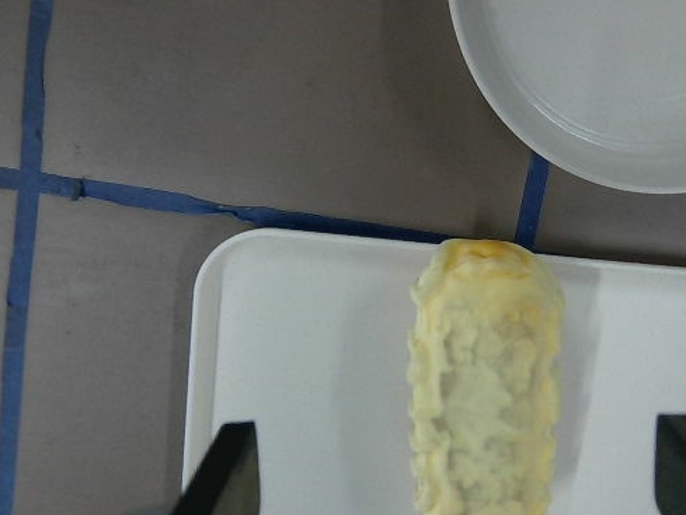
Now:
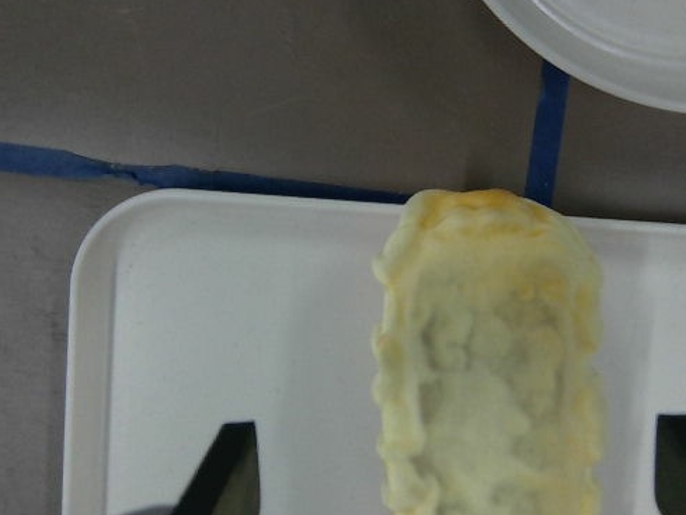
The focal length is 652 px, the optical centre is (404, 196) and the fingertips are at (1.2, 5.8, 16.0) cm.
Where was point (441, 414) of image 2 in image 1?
[454, 392]
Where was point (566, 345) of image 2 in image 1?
[538, 350]
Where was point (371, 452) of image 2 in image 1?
[400, 411]
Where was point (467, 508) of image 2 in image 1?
[468, 452]
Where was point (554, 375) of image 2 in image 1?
[529, 369]
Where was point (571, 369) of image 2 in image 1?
[541, 365]
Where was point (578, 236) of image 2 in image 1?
[551, 276]
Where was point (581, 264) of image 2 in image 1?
[551, 297]
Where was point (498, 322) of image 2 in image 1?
[495, 334]
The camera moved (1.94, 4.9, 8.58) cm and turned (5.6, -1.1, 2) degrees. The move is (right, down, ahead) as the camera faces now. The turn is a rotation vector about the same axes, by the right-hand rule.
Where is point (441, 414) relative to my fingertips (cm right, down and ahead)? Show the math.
Same point in image 1: (454, 392)
Lens distortion: small
Without the rotation = (454, 392) rotated by (-5.6, 1.1, -2) degrees = (477, 462)
Disparity in y = 462 - 414 = 48 px
Pixels from centre = 462 - 196 = 266 px
Depth = (focal length * move down - pixels from centre * move ahead) / disparity = (652 * 4.9 - 266 * 8.58) / 48 = (3194.8 - 2282.28) / 48 = 912.52 / 48 = 19.0 cm
Right of the camera = (x - centre x) * depth / focal length = (441 - 404) * 19.0 / 652 = 1.1 cm
Down from the camera = (y - centre y) * depth / focal length = (414 - 196) * 19.0 / 652 = 6.4 cm
From the fingertips = (right, down, depth) - fingertips = (1.1, 6.4, 19.0) - (1.2, 5.8, 16.0) = (-0.1, 0.6, 3.0) cm
Between the fingers? no
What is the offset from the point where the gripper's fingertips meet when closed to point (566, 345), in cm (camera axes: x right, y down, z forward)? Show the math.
Same point in image 1: (538, 350)
Lens distortion: small
Without the rotation = (538, 350) rotated by (-5.6, 1.1, -2) degrees = (562, 415)
Disparity in y = 415 - 345 = 70 px
Pixels from centre = 415 - 196 = 219 px
Depth = (focal length * move down - pixels from centre * move ahead) / disparity = (652 * 4.9 - 219 * 8.58) / 70 = (3194.8 - 1879.02) / 70 = 1315.78 / 70 = 18.8 cm
Right of the camera = (x - centre x) * depth / focal length = (566 - 404) * 18.8 / 652 = 4.7 cm
Down from the camera = (y - centre y) * depth / focal length = (345 - 196) * 18.8 / 652 = 4.3 cm
From the fingertips = (right, down, depth) - fingertips = (4.7, 4.3, 18.8) - (1.2, 5.8, 16.0) = (3.5, -1.5, 2.8) cm
Between the fingers? no
